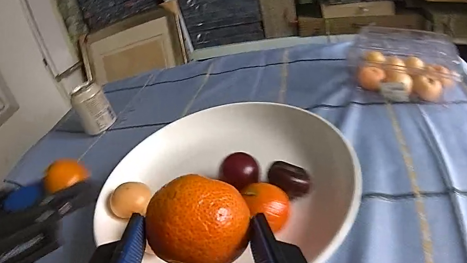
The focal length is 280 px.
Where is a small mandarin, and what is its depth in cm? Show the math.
Position in the image: (267, 204)
Edge pixels: (245, 188), (288, 219)
Apparent size = sqrt((288 - 245)**2 + (219 - 188)**2) = 53 px
Actual size ~ 4.2 cm
Distance = focal length * actual size / apparent size = 280 * 4.2 / 53 = 22.2 cm
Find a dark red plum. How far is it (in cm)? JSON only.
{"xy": [239, 169], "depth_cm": 25.3}
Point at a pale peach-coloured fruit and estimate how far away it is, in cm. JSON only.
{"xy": [129, 199], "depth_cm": 27.0}
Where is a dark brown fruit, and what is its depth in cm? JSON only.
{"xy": [289, 178], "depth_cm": 22.4}
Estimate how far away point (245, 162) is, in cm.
25.5
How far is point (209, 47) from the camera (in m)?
1.365
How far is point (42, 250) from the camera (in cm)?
12.1
